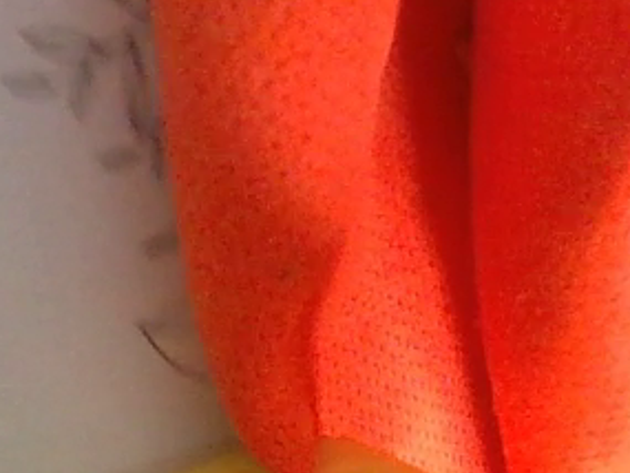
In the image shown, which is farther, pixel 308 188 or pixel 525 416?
pixel 525 416

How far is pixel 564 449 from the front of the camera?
0.100 metres

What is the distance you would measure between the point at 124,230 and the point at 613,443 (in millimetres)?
61

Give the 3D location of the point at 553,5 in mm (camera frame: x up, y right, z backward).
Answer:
(23, 23, -84)

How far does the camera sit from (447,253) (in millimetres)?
94

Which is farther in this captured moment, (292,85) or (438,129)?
(438,129)

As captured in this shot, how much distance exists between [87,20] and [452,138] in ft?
0.134

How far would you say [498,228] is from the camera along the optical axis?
0.093 meters

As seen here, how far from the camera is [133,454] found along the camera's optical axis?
0.084 m

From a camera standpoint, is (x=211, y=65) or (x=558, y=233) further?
(x=558, y=233)

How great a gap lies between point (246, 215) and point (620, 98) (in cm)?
3.8

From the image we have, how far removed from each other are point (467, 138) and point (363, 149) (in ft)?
0.068

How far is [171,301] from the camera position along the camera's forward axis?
8.1 cm

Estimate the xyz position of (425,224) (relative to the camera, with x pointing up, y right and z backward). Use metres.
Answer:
(0.001, 0.012, -0.091)

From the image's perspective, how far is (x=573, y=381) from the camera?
0.315 feet

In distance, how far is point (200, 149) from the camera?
71 millimetres

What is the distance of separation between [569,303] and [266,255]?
0.036 metres

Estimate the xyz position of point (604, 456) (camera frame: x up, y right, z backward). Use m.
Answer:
(-0.025, 0.033, -0.101)

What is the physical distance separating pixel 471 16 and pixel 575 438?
0.158ft

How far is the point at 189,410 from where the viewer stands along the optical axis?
8.6cm

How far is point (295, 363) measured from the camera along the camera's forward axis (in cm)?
7.8
